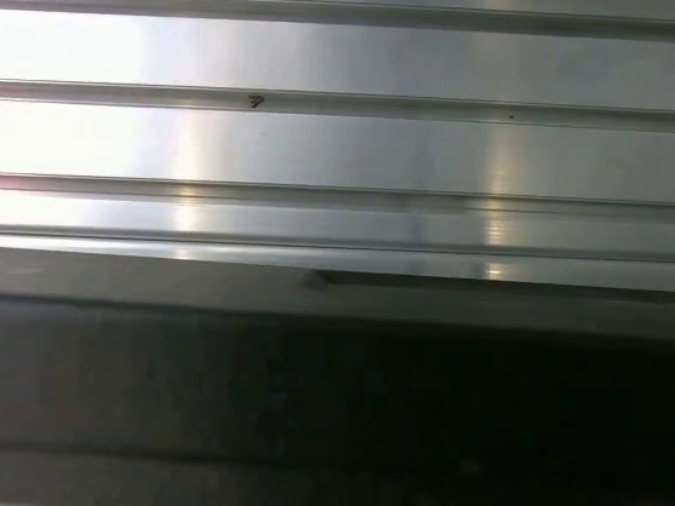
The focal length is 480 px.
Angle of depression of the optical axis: 85°
